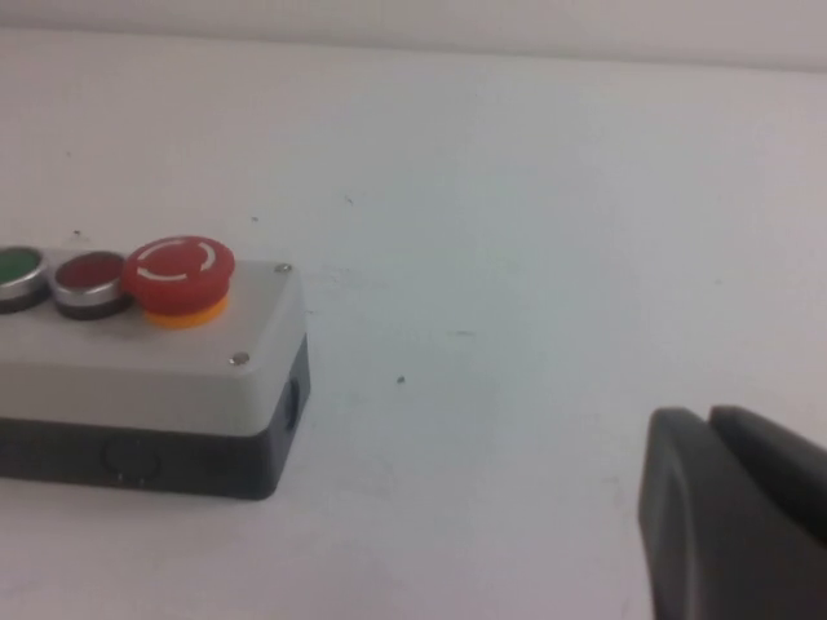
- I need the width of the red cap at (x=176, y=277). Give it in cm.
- 3.5cm
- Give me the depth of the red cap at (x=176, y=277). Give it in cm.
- 26.7cm
